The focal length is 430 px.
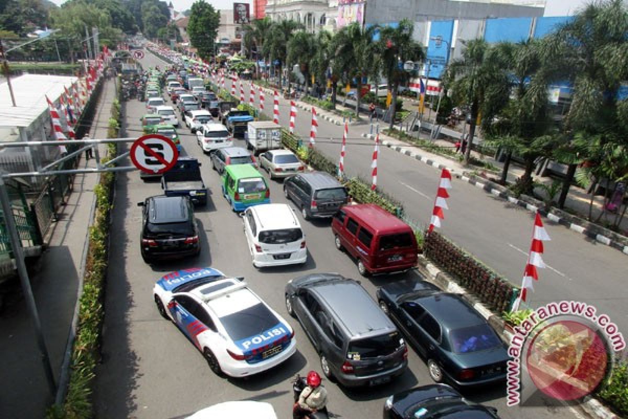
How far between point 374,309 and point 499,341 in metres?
2.58

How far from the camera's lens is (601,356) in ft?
27.2

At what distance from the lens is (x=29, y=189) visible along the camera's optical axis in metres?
16.7

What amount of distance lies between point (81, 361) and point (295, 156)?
49.8 feet

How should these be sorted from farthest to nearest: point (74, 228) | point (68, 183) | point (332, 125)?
point (332, 125), point (68, 183), point (74, 228)

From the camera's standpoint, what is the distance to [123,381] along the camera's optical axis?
8.48m

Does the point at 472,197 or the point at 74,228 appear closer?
the point at 74,228

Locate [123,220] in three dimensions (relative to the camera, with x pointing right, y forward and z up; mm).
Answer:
(-7211, 16281, -427)

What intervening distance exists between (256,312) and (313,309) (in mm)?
1282

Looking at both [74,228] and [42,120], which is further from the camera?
[42,120]

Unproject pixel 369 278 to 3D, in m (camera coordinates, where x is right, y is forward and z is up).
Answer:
(1.68, 12.95, -2.09)

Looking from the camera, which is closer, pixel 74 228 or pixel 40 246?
pixel 40 246

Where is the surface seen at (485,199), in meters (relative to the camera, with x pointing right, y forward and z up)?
(8.19, 20.53, 0.46)

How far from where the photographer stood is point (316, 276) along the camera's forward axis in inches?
438

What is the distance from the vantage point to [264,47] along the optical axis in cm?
5916

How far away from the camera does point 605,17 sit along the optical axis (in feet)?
53.4

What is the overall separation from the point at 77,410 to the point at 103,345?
3139 mm

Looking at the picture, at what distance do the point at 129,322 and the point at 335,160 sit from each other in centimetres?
1698

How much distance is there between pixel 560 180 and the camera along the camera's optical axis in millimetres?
20062

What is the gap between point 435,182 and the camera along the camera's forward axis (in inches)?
894

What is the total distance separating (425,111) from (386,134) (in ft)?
40.4

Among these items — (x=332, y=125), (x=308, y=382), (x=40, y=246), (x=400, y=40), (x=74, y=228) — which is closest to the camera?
(x=308, y=382)

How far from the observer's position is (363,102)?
1860 inches
